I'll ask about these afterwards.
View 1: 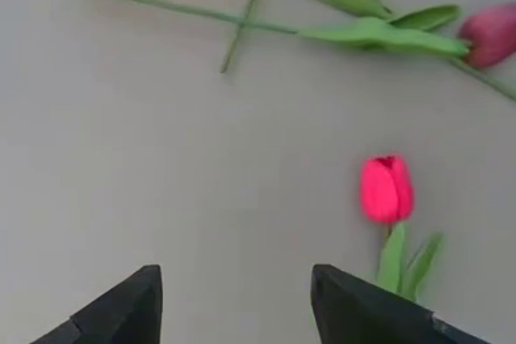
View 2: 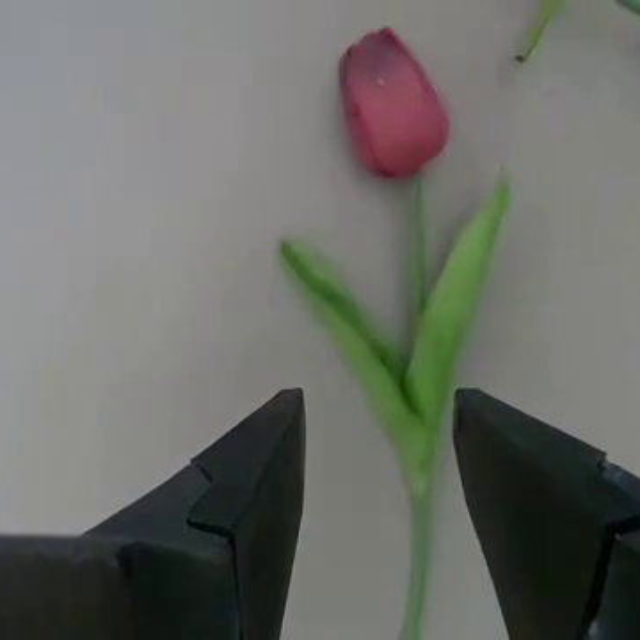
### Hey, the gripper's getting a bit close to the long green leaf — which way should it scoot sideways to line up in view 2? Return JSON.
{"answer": "right"}

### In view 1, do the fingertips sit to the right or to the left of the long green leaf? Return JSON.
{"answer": "left"}

